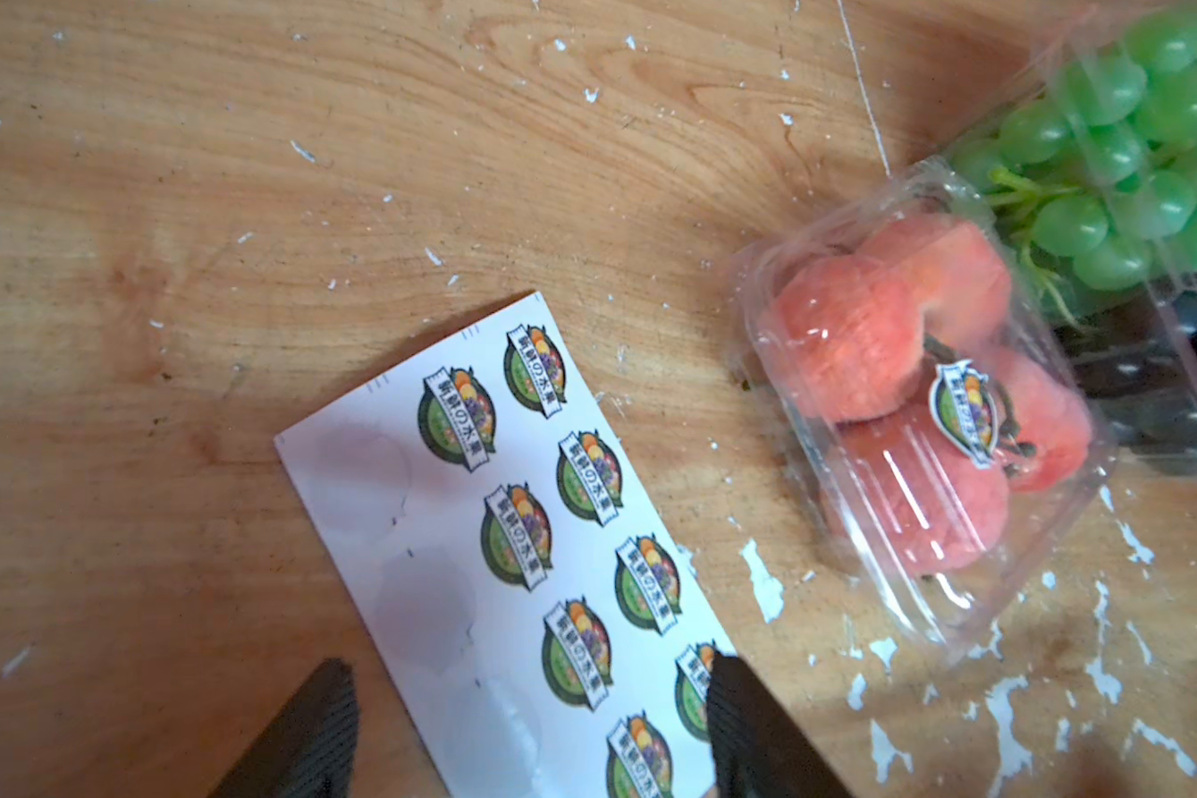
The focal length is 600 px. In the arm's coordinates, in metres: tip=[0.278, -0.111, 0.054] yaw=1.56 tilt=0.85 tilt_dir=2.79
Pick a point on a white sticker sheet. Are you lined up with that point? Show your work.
White sticker sheet: at (493, 574)
Spot straight below the gripper: (457, 653)
Gap right in the picture ≈ 0.008 m
Gap up in the picture ≈ 0.015 m
Picture right, in the arm's axes = (cos(yaw), sin(yaw)) = (cos(1.56), sin(1.56)) = (0.011, 1.000)
Picture up, in the arm's axes = (-sin(yaw), cos(yaw)) = (-1.000, 0.011)
Move = gap right × picture right + gap up × picture up = 0.008 × (0.011, 1.000) + 0.015 × (-1.000, 0.011) = (-0.015, 0.008) m
Target = tip + move = (0.278, -0.111) + (-0.015, 0.008) = (0.263, -0.103) m
Distance to move = √((-0.015)² + 0.008²) = 0.017 m
Lined up (within 0.02 m)? 0.017 < 0.02, so yes
